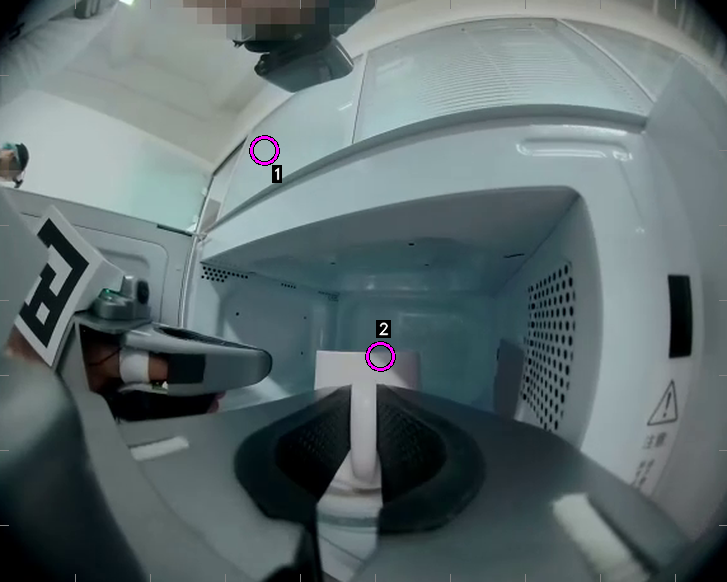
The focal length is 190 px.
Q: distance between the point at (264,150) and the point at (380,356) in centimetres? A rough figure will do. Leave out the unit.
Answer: 151
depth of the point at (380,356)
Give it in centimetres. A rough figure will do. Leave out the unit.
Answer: 11
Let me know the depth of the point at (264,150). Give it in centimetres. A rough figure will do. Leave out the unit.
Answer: 104
